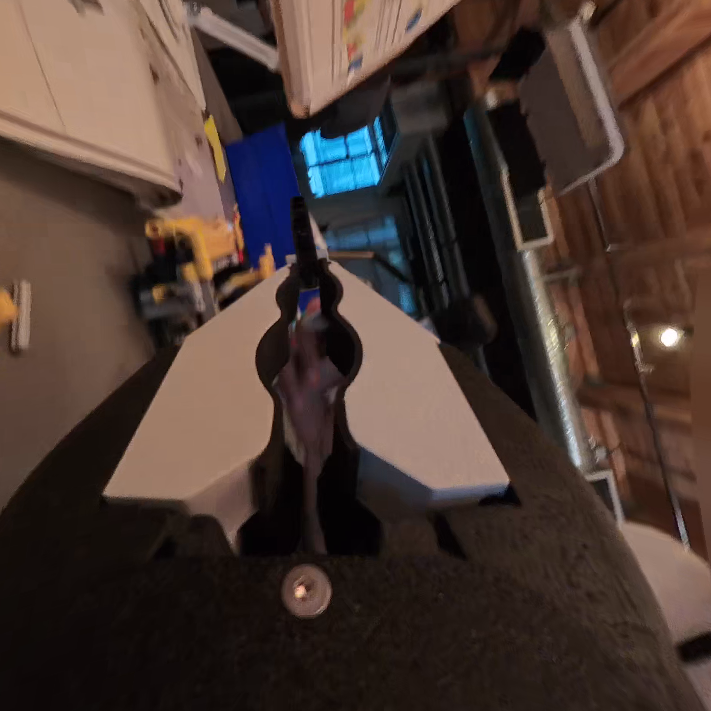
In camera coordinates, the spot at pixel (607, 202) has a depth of 3.69 meters.
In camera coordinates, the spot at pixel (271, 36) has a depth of 2.24 meters.
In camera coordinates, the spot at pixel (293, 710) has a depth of 0.05 meters.
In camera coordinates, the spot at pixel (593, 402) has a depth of 4.29 meters.
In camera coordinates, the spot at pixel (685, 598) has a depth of 0.38 meters.
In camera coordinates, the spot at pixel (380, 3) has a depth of 0.43 meters.
